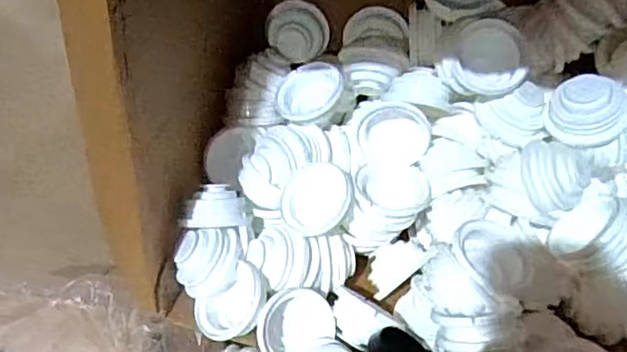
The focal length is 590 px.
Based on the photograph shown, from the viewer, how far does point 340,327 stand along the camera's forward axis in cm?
60.9

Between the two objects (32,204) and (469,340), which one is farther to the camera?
(32,204)

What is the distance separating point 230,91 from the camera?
2.429ft

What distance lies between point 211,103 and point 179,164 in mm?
114

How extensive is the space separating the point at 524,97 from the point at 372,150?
172 mm

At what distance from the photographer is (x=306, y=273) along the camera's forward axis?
629mm

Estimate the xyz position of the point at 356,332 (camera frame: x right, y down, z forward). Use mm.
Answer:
(44, 160, 609)

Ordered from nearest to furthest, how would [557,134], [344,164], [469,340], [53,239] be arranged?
1. [469,340]
2. [557,134]
3. [344,164]
4. [53,239]

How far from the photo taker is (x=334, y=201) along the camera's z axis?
64.9 cm

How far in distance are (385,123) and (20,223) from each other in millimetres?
839

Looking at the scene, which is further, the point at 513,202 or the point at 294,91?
the point at 294,91

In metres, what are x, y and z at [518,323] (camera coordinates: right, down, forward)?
(0.193, 0.139, 0.565)

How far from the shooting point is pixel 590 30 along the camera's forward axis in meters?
0.627

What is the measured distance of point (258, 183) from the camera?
0.673 m

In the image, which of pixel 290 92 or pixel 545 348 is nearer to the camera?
pixel 545 348

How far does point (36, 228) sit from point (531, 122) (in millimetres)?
953

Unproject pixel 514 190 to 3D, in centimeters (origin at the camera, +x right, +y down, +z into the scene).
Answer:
(20.8, 1.5, 62.2)

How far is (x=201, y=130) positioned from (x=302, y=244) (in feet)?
0.626

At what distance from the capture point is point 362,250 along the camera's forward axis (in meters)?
0.666

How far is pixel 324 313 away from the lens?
2.011 ft

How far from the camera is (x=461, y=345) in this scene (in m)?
0.551

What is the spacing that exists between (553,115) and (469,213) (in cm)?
13.0

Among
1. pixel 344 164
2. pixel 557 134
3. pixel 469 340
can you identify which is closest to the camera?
pixel 469 340
